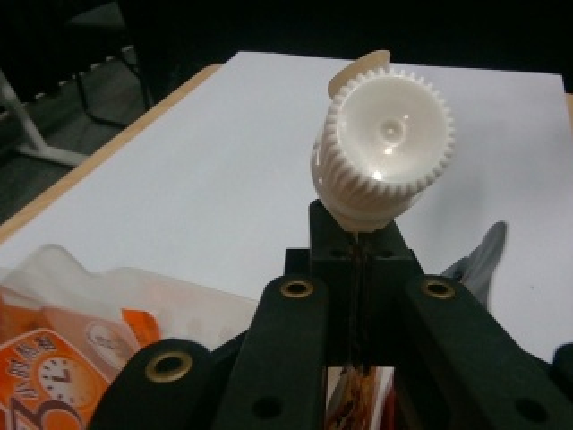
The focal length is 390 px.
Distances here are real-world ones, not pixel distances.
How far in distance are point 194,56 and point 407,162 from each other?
1.592 meters

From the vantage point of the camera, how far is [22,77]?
6.827 ft

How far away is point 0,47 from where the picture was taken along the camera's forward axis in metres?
1.959

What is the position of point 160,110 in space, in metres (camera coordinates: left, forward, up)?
(0.188, 0.592, 0.157)

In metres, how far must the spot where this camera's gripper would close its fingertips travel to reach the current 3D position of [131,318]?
0.204

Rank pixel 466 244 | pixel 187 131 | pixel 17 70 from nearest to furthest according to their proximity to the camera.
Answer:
1. pixel 466 244
2. pixel 187 131
3. pixel 17 70

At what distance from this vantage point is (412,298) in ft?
0.229

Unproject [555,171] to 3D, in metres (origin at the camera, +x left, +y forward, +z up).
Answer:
(-0.271, 0.374, 0.044)

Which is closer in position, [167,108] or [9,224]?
[9,224]

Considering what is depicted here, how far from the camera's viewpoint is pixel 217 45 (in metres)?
1.429

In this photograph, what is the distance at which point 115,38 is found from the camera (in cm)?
157.1

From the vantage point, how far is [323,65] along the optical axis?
0.613m

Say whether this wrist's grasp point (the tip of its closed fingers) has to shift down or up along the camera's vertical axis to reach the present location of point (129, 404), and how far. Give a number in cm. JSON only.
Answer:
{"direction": "down", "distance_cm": 1.7}

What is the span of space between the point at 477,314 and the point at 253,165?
377mm

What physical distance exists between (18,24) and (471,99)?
91.08 inches

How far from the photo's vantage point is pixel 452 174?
0.385m

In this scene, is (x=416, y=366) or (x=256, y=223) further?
(x=256, y=223)

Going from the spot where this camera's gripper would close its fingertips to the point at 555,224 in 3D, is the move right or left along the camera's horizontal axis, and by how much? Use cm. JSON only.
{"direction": "right", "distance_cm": 21.7}

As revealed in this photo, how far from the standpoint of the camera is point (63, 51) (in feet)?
7.293

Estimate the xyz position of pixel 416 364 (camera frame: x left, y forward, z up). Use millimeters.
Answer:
(-24, 70, -28)

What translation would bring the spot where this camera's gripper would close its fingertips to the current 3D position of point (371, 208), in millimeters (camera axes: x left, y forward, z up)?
(-1, -34, 9)

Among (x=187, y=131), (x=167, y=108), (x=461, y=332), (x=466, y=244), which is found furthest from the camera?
(x=167, y=108)

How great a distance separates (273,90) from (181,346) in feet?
1.774

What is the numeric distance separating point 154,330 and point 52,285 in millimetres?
72

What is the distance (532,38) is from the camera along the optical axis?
97.4 cm

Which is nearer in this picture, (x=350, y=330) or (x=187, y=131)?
(x=350, y=330)
